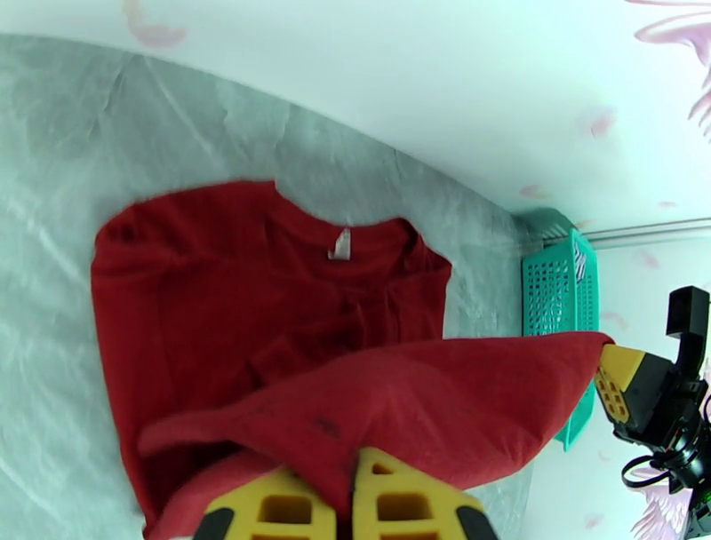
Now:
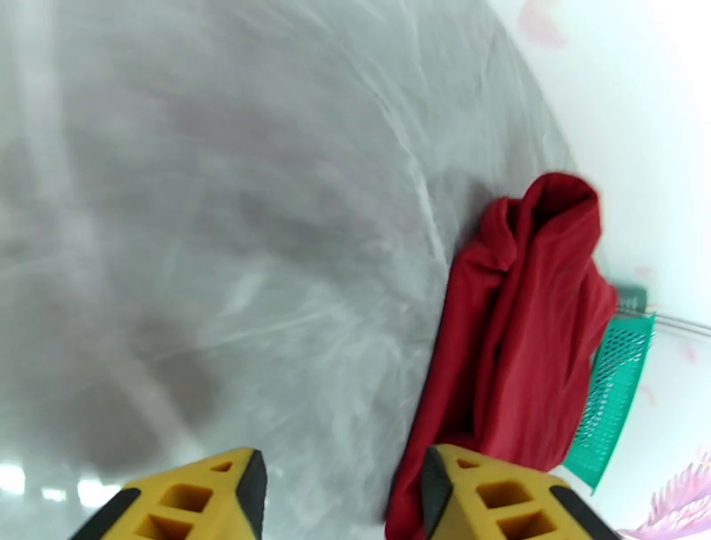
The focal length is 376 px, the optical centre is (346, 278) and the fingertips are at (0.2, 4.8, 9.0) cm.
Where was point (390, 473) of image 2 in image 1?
[115, 449]
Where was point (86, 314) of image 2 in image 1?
out of view
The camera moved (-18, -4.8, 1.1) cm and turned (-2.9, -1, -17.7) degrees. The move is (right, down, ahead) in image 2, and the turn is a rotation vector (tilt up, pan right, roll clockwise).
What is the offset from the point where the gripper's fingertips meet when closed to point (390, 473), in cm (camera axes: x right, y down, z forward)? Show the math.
In image 1: (115, 449)
Lens distortion: too large to triangulate
Depth by eye ~ 16.5 cm
Right of the camera ~ 2.2 cm
Down from the camera ~ 9.6 cm
Offset = (right, down, depth) - fingertips = (2.2, 9.6, 16.5) - (0.2, 4.8, 9.0) = (2.0, 4.8, 7.5) cm
Between the fingers? no
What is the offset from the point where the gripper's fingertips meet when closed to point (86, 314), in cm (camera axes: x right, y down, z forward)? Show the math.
In image 1: out of view, so can't triangulate
Depth by eye ~ 7.1 cm
Right of the camera ~ -6.1 cm
Down from the camera ~ 0.9 cm
Offset = (right, down, depth) - fingertips = (-6.1, 0.9, 7.1) - (0.2, 4.8, 9.0) = (-6.3, -3.9, -1.9) cm
Between the fingers? no
